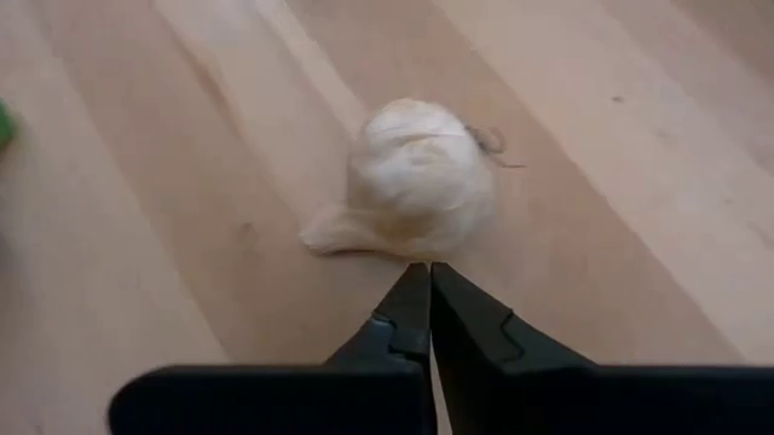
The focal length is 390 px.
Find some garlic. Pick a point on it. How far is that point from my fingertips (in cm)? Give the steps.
Where the fingertips would meet: at (425, 285), depth ≈ 10.9 cm
Garlic: at (413, 181), depth ≈ 11.0 cm
Ahead = object depth - fingertip depth = 11.0 - 10.9 = 0.1 cm
Right of the fingertips ≈ -0.3 cm
Down from the fingertips ≈ -2.9 cm
Straight-line distance = √(ahead² + right² + down²) = √(0.1² + (-0.3)² + (-2.9)²) = 2.9 cm
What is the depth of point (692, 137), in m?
0.136
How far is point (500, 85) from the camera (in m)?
0.148
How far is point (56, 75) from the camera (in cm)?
17.6
